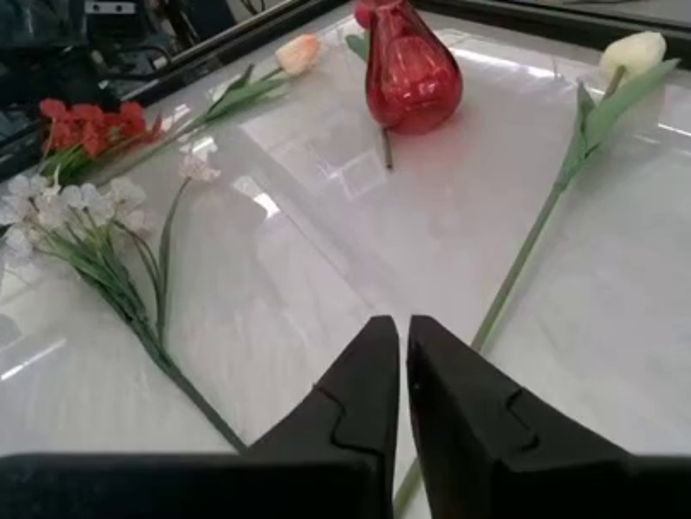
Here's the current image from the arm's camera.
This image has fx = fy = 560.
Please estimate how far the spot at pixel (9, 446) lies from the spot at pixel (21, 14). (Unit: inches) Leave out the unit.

13.4

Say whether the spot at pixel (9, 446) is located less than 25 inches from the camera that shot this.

yes

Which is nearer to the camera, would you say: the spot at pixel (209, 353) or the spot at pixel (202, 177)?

spot at pixel (209, 353)

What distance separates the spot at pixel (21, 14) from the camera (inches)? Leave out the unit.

17.2

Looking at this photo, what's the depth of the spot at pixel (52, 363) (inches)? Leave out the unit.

13.2

